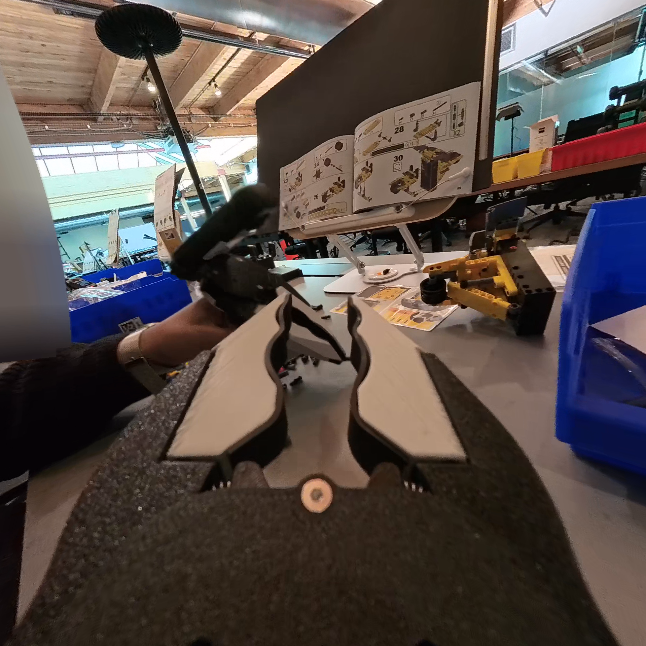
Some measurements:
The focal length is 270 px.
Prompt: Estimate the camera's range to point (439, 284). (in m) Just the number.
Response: 0.327

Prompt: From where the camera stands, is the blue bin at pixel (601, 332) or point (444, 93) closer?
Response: blue bin at pixel (601, 332)

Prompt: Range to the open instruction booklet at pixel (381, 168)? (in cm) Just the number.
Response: 39.3

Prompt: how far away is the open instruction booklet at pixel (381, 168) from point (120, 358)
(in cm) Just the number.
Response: 40.5

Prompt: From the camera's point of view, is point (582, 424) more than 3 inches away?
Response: yes

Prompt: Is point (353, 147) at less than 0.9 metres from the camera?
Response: yes

